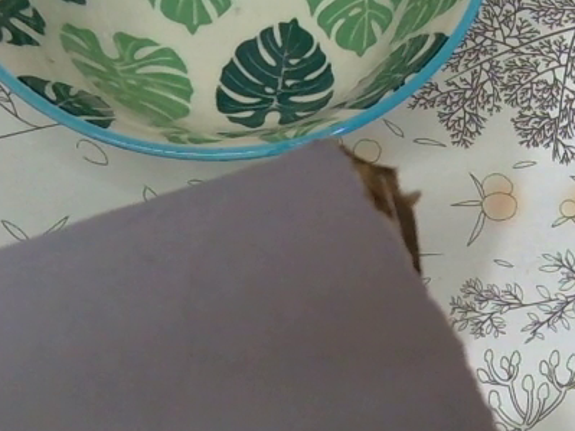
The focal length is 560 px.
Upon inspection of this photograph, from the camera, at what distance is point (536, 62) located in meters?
0.179

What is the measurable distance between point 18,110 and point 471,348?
15.1 cm

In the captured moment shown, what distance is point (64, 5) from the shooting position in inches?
6.12

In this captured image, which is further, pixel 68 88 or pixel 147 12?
pixel 147 12

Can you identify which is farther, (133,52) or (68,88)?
(133,52)

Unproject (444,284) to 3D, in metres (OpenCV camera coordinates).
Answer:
(0.047, 0.021, 0.162)

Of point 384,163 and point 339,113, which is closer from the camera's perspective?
point 339,113

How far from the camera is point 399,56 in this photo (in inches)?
5.19

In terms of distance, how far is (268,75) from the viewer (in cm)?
16.7

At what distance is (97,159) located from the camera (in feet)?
0.567

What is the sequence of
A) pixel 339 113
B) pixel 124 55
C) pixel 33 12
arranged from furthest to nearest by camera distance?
pixel 124 55
pixel 33 12
pixel 339 113

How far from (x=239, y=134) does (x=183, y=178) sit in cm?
2.9

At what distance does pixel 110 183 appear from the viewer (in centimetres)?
17.1

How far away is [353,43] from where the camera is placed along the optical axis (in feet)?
0.541

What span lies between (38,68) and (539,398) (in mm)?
153

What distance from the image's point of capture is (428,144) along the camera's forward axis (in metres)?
0.172

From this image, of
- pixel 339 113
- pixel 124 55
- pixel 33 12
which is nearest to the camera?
pixel 339 113

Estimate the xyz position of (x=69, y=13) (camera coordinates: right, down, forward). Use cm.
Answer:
(-5.6, -5.2, 15.6)

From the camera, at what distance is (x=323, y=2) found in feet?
0.563

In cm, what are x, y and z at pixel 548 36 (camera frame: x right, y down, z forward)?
(8.6, -5.9, 18.1)

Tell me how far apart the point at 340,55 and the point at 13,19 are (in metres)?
0.082

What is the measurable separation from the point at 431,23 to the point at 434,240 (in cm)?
6.4
